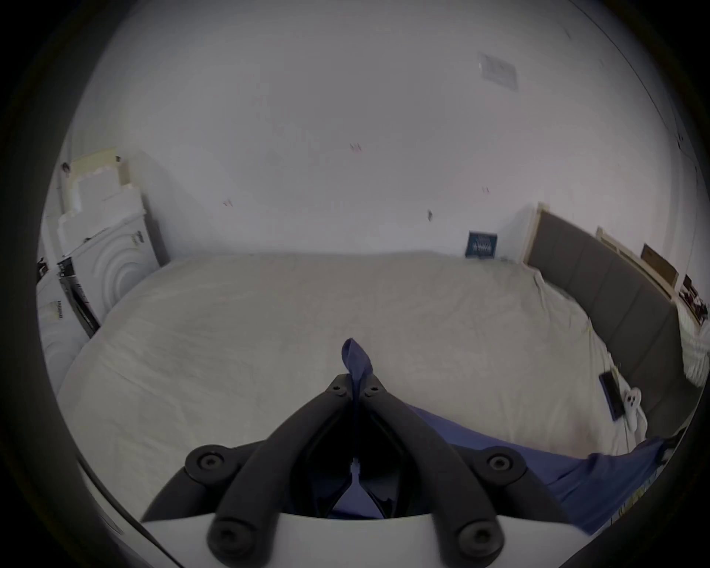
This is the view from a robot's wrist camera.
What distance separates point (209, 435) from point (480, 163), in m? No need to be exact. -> approx 1.27 m
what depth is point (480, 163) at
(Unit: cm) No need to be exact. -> It's 73 cm away.
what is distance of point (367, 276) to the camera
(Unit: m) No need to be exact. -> That's 0.75 m.
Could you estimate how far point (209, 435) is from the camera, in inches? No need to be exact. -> Looks like 10 in.
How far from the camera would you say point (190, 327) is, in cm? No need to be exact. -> Roughly 49 cm from the viewpoint.
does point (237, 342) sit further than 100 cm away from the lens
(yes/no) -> no
